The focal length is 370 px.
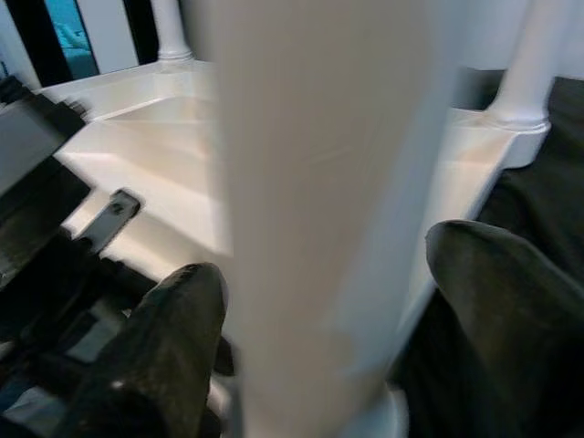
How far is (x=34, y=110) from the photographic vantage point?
10.9 centimetres

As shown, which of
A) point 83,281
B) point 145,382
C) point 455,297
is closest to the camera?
point 145,382

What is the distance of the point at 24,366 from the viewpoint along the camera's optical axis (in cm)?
12.8

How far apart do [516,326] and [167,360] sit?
62mm

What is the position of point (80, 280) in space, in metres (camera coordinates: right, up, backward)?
(-0.084, -0.026, -0.145)

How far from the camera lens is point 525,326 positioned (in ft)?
0.210

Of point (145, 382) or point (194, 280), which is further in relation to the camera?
point (194, 280)

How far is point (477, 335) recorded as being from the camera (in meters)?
0.076

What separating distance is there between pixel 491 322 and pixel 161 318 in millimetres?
63

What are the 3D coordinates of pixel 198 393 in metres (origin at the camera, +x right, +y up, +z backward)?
(-0.018, -0.034, -0.070)

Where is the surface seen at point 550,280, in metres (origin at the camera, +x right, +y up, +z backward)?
(0.046, -0.012, -0.066)

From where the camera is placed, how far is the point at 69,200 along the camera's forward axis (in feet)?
0.383

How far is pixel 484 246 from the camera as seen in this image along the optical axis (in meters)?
0.079

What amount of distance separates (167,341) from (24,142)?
8.1 cm

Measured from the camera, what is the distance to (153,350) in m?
0.062

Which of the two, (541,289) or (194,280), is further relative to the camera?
(194,280)

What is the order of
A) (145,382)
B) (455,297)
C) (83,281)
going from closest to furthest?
(145,382)
(455,297)
(83,281)

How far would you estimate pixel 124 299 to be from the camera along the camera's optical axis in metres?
0.155

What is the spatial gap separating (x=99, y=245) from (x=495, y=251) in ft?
0.497

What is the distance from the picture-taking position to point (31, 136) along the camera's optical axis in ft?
0.352

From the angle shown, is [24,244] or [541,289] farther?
[24,244]
